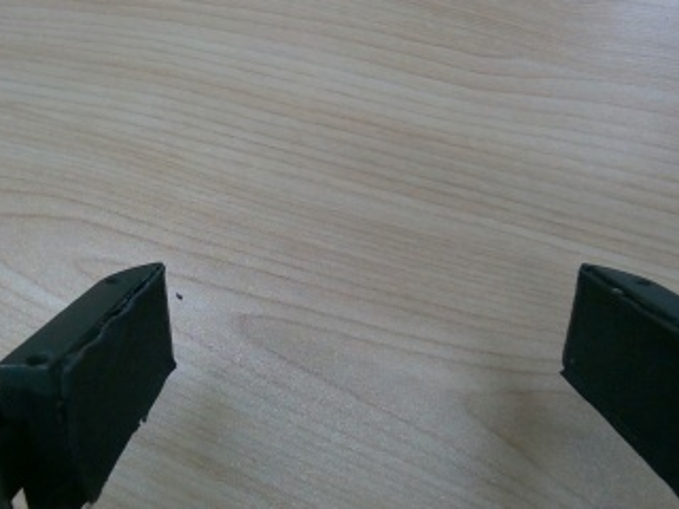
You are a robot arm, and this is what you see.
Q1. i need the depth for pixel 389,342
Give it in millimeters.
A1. about 117 millimeters

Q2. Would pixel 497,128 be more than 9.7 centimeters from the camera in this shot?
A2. yes

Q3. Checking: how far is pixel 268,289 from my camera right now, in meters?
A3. about 0.123 meters

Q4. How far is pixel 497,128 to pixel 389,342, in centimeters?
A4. about 8.4 centimeters

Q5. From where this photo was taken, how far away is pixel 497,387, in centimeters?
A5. about 11.1 centimeters

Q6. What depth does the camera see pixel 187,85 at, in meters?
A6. about 0.162 meters

